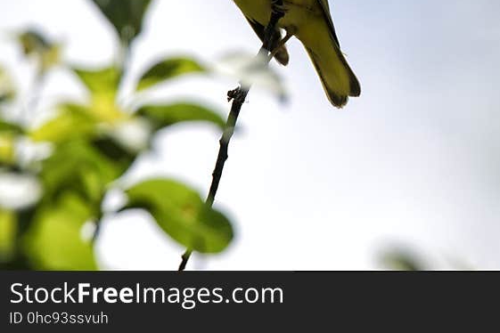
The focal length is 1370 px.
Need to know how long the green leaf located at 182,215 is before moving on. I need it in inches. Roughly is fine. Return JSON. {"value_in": 2}
